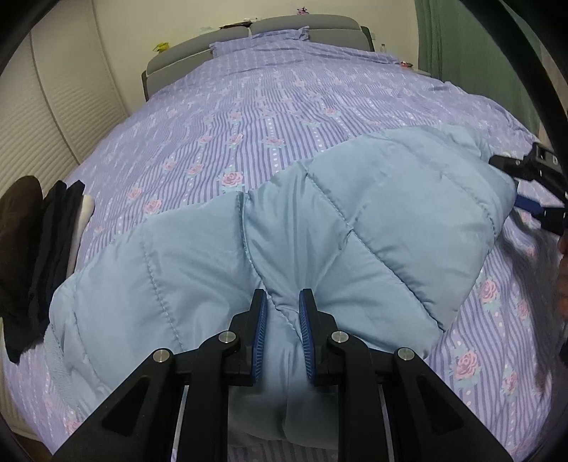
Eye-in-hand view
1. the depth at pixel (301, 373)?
9.0 cm.
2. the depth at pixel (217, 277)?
12.3 cm.
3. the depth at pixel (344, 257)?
11.7 cm.
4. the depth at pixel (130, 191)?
25.8 cm.
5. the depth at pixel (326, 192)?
14.0 cm.
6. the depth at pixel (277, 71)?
57.4 cm.
